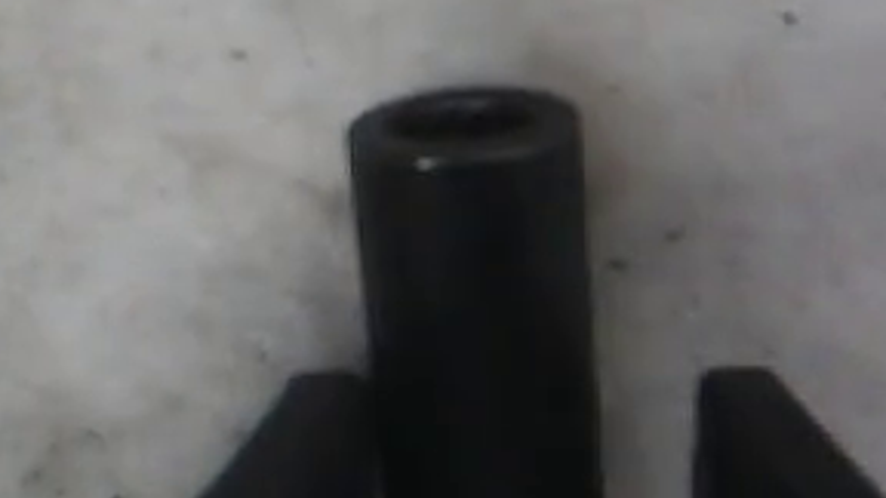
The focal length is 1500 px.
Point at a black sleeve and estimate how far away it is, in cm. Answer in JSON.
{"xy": [472, 324], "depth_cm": 11.0}
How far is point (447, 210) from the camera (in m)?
0.107
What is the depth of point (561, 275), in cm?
11.2
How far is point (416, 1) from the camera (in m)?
0.121
